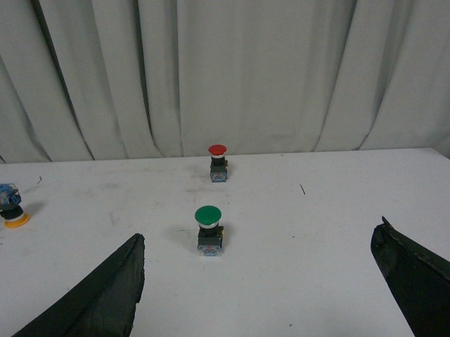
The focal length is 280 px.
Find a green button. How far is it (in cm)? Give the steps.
Pixel: (207, 214)
Edge pixels: (195, 215), (221, 215)
Size in the image = 221 - 195 = 26 px
True size ≈ 3.7 cm
Depth = focal length * true size / size in the image = 280 * 3.7 / 26 = 39.8 cm
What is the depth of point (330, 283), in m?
0.38
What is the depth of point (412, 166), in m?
0.64
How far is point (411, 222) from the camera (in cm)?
48.5
